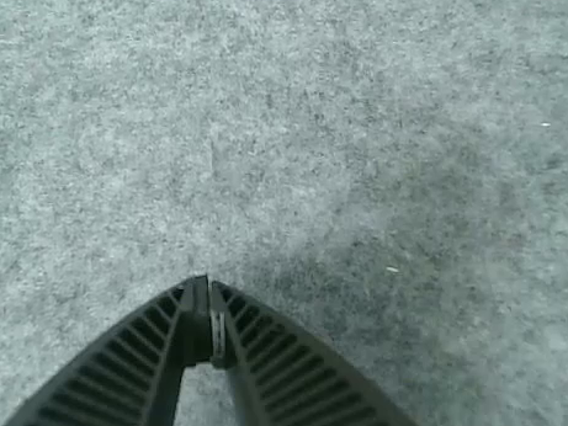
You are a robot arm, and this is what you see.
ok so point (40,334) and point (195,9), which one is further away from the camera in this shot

Point (195,9).

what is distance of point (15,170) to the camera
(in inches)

7.7 inches.

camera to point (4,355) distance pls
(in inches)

6.7 inches.

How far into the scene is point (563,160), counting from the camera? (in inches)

7.7 inches.

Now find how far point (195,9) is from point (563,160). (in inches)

5.9 inches.

